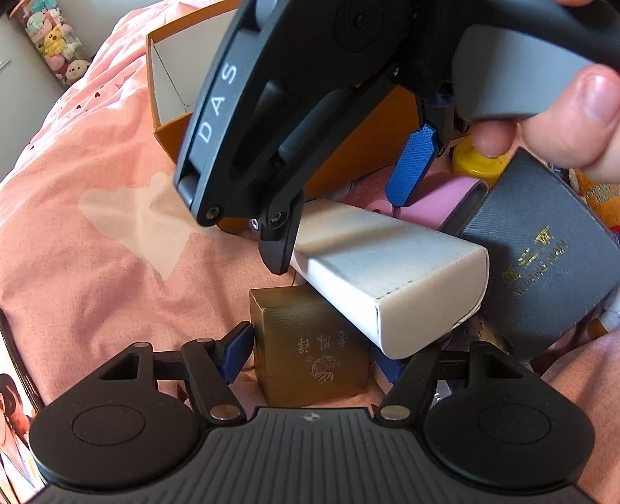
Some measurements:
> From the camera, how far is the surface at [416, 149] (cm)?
13.4 centimeters
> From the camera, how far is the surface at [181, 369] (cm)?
8.7 centimeters
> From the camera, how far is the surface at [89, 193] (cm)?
17.6 centimeters
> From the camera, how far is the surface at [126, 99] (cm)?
27.4 centimeters
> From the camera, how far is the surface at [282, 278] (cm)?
18.3 centimeters
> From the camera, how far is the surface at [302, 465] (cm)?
4.4 centimeters
